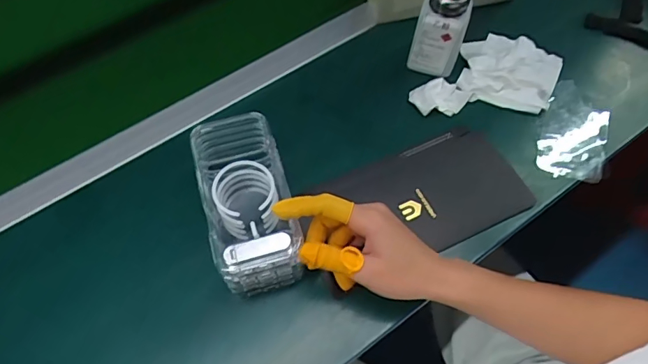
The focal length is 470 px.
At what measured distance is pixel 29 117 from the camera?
1.239m

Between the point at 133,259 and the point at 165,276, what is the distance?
0.116 feet

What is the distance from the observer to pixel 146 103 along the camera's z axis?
134.9 centimetres

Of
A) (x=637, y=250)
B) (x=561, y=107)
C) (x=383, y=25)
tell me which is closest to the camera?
(x=561, y=107)

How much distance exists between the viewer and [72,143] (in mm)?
1341

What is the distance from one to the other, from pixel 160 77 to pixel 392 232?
3.496 ft

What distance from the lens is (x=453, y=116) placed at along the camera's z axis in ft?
1.725

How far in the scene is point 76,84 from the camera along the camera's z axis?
124.2 centimetres

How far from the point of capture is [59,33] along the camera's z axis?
3.733 feet

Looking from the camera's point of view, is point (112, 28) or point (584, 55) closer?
point (584, 55)

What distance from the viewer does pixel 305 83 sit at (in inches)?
21.05

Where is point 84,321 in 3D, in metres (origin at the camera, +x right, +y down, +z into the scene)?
(-0.224, 0.131, 0.437)

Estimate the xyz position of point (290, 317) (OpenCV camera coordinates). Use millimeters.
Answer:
(-32, 127, 436)

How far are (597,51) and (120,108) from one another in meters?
1.216

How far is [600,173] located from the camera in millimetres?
508

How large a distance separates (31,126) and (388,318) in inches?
48.03

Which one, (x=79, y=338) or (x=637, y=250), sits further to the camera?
(x=637, y=250)

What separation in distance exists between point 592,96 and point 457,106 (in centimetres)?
16.1

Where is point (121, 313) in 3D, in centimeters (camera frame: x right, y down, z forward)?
(-19.2, 12.4, 44.1)

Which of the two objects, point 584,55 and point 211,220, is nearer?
point 211,220

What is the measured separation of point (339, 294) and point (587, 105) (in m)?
0.358

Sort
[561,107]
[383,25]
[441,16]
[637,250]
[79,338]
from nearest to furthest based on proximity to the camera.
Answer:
[79,338], [441,16], [561,107], [383,25], [637,250]

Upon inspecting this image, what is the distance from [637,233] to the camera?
1133mm
